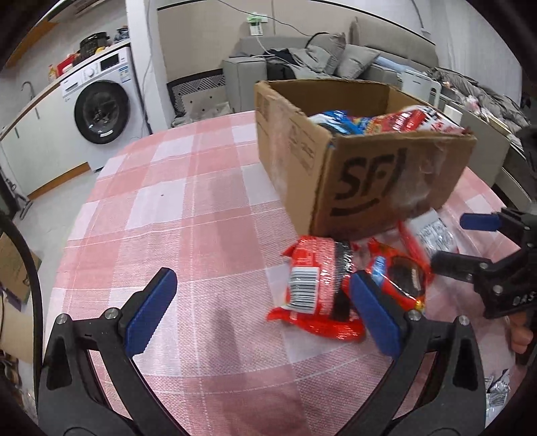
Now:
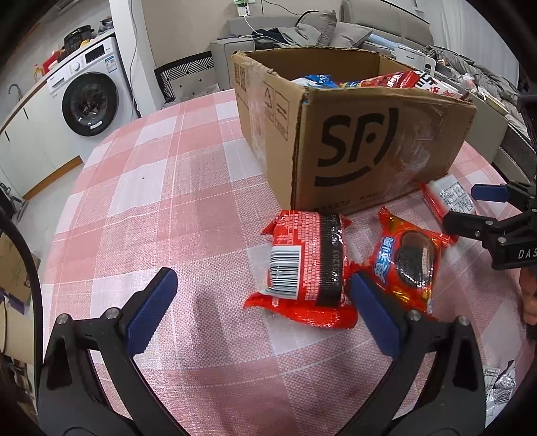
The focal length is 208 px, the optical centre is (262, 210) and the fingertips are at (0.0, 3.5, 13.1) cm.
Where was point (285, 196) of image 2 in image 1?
[304, 223]
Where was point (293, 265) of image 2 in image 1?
[311, 284]
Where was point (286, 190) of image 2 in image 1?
[305, 218]
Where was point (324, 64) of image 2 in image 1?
[339, 98]
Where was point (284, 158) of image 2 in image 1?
[307, 191]
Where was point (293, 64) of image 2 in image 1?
[313, 98]
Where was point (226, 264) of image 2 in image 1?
[246, 281]
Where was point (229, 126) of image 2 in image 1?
[246, 150]
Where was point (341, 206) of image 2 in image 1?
[351, 232]
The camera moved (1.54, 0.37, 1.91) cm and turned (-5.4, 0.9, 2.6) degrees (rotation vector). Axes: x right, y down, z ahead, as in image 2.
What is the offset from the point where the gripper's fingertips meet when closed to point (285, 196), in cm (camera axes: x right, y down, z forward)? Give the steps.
Match in image 1: (304, 223)
Lens distortion: small
Without the rotation = (304, 223) rotated by (5.4, -0.9, -2.6) degrees = (301, 202)
Parallax in x = 301 - 285 = 16 px
Pixels from centre = 301 - 262 = 39 px
Depth = (focal length * move right - pixels from centre * move ahead) / parallax = (208 * 1.54 - 39 * 1.91) / 16 = (320.32 - 74.49) / 16 = 245.83 / 16 = 15.4 cm
Right of the camera = (x - centre x) * depth / focal length = (285 - 262) * 15.4 / 208 = 1.7 cm
Down from the camera = (y - centre y) * depth / focal length = (196 - 210) * 15.4 / 208 = -1.0 cm
Offset = (right, down, depth) - fingertips = (1.7, -1.0, 15.4) - (0.0, 3.5, 13.1) = (1.7, -4.5, 2.3) cm
Would closing now pinch that exact spot? no
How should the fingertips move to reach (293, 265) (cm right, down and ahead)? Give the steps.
Match in image 1: (311, 284)
Lens distortion: too large to triangulate
Depth by eye ~ 11.6 cm
Right of the camera ~ 1.8 cm
Down from the camera ~ 3.2 cm
Offset = (right, down, depth) - fingertips = (1.8, 3.2, 11.6) - (0.0, 3.5, 13.1) = (1.8, -0.3, -1.5) cm
Would closing now pinch that exact spot? yes
